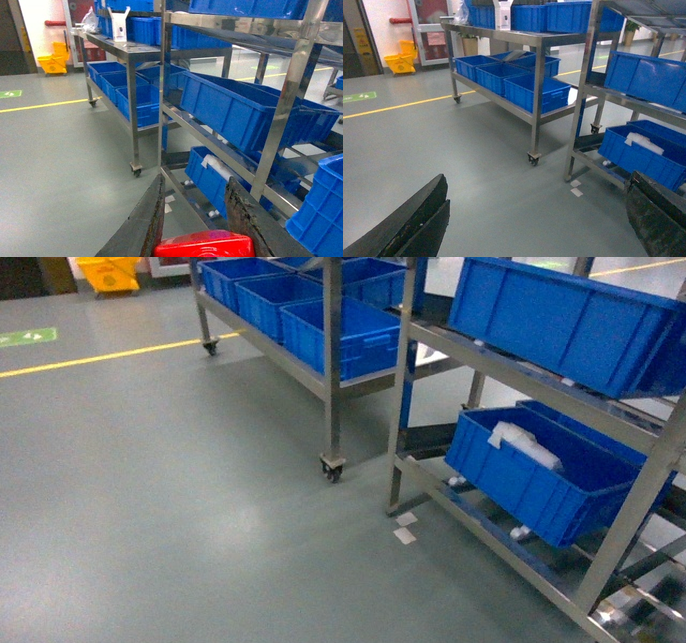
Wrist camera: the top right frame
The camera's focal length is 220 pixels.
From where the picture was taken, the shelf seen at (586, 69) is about 43 inches away.
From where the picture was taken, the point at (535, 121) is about 56 inches away.
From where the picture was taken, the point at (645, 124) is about 53 inches away.
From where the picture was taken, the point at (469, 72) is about 85 inches away.
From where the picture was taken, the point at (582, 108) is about 47 inches away.
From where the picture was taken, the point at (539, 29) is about 62 inches away.
